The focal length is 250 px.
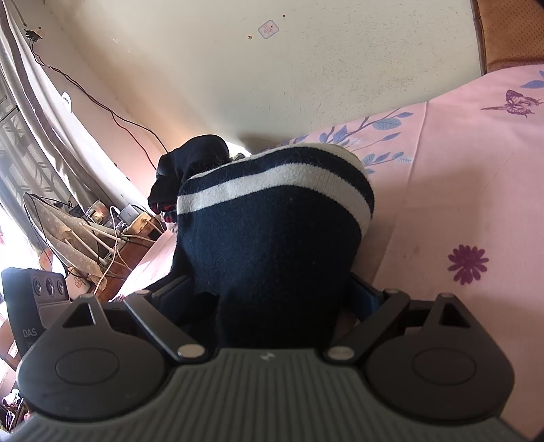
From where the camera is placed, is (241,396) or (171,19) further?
(171,19)

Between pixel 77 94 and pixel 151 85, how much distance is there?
27.4cm

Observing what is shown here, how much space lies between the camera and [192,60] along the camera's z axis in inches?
17.29

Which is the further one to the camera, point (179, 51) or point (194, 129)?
point (194, 129)

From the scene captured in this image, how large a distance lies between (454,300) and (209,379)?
88 millimetres

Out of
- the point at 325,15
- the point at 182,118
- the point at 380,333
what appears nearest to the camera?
the point at 380,333

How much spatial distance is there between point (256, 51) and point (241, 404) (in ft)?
1.540

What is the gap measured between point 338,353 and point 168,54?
0.623 m

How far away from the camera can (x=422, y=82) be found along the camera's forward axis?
10.04 inches

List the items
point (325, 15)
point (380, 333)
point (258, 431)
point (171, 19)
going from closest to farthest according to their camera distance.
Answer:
1. point (258, 431)
2. point (380, 333)
3. point (325, 15)
4. point (171, 19)

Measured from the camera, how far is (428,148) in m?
0.213

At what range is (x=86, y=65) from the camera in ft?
1.715

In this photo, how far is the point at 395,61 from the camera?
10.14 inches

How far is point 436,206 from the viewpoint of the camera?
6.37 inches

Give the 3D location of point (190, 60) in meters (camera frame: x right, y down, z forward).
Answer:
(-0.172, -0.351, 0.440)

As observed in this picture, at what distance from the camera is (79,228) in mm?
628

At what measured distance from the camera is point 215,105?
0.521 m

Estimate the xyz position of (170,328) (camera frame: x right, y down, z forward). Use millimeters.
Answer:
(-30, 32, 68)

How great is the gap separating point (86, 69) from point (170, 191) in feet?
1.911

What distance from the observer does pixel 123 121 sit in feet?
2.044

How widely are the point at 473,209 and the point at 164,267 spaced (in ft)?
1.259

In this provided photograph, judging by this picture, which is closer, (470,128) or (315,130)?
(470,128)

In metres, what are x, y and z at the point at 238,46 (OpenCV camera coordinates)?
(-0.057, -0.320, 0.374)
